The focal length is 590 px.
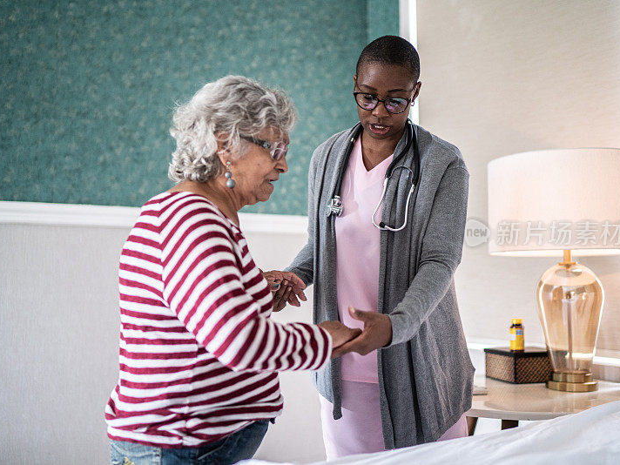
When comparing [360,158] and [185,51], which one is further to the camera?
[185,51]

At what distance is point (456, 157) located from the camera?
1.46m

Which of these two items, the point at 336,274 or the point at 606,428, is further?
the point at 336,274

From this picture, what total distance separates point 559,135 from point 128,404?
2.05 meters

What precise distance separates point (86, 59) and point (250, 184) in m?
1.67

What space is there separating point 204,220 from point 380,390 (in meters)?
0.67

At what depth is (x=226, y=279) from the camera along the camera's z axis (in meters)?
0.94

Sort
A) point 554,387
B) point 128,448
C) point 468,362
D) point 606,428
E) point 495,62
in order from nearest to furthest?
point 128,448
point 606,428
point 468,362
point 554,387
point 495,62

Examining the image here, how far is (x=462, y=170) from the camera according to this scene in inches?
57.0

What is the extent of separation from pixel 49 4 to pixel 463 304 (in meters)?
2.25

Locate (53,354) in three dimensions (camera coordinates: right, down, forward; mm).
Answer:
(-1038, 495, 2383)

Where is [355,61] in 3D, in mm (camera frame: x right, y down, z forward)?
(243, -909, 3129)

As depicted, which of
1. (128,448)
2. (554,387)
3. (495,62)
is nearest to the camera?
(128,448)

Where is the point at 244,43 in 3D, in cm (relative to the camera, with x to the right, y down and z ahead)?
(-32, -92, 285)

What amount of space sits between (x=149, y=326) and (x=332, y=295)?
1.99 feet

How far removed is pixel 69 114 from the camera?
8.12 feet

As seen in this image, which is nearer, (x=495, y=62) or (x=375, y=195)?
(x=375, y=195)

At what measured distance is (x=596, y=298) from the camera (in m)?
2.01

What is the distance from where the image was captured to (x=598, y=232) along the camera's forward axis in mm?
1898

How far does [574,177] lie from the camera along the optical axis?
6.22ft

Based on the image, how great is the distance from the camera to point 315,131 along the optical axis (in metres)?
3.04

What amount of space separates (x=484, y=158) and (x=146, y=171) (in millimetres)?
1533

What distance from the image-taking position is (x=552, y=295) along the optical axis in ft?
6.70
